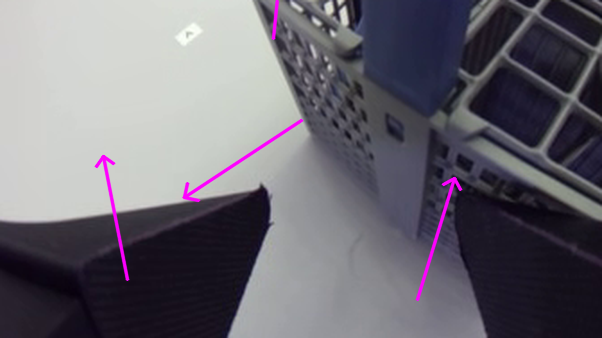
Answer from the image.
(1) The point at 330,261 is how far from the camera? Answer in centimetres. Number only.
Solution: 19.1
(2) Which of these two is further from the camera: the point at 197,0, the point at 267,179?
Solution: point at 197,0
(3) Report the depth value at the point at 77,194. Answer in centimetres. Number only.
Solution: 23.9
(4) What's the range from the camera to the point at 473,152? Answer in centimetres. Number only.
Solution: 8.2
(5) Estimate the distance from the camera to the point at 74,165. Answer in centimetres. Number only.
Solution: 24.9
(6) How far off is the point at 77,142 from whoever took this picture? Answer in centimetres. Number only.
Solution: 25.6
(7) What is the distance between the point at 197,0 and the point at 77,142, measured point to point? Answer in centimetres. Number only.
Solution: 13.9
